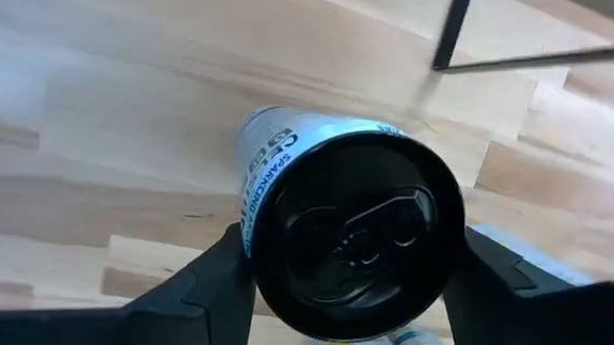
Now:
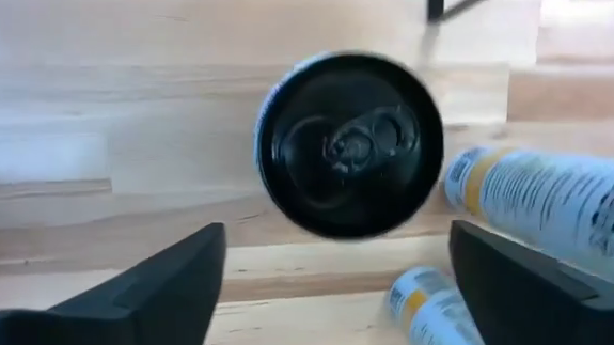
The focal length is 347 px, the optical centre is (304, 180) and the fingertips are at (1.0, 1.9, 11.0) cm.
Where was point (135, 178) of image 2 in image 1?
[69, 141]
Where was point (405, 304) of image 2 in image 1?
out of view
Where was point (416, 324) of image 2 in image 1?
out of view
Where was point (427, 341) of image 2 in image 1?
out of view
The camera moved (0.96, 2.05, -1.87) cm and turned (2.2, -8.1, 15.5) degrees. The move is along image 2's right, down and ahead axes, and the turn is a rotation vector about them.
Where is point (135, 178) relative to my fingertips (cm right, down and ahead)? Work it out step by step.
Same point in image 1: (69, 141)
Lens distortion: small
Corrected for the turn = (69, 141) rotated by (-2.2, 8.1, -15.5) degrees = (134, 210)
Disparity in y = 210 − 178 = 32 px
Pixels from centre = 210 − 180 = 30 px
Depth = (focal length × move down − pixels from centre × move ahead) / disparity = (347 × 2.05 − 30 × (-1.87)) / 32 = (711.35 − (-56.1)) / 32 = 767.45 / 32 = 24.0 cm
Right of the camera = (x − centre x) × depth / focal length = (135 − 304) × 24.0 / 347 = -11.7 cm
Down from the camera = (y − centre y) × depth / focal length = (178 − 180) × 24.0 / 347 = -0.1 cm
Offset = (right, down, depth) − fingertips = (-11.7, -0.1, 24.0) − (1.0, 1.9, 11.0) = (-12.7, -2.0, 13.0) cm
If I closed now, would that point be between the fingertips? no
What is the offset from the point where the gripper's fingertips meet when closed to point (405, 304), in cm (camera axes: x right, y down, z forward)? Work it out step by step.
Same point in image 1: out of view, so can't triangulate
Depth ≈ 24.9 cm
Right of the camera = (x − centre x) × depth / focal length = (405 − 304) × 24.9 / 347 = 7.2 cm
Down from the camera = (y − centre y) × depth / focal length = (304 − 180) × 24.9 / 347 = 8.9 cm
Offset = (right, down, depth) − fingertips = (7.2, 8.9, 24.9) − (1.0, 1.9, 11.0) = (6.2, 7.0, 13.9) cm
If I closed now, would that point be between the fingertips? no
